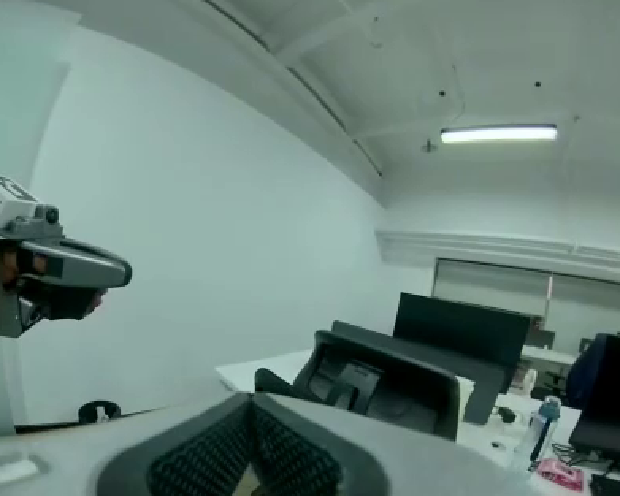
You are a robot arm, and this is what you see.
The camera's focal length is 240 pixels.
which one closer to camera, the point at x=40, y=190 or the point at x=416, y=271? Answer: Closer: the point at x=40, y=190
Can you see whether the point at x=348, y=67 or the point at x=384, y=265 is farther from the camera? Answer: The farther one is the point at x=384, y=265.
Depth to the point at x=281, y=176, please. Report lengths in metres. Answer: It's 2.54 m away.
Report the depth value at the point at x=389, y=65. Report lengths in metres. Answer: Its depth is about 2.85 m.
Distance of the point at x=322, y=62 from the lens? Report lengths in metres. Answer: Its depth is about 2.99 m.
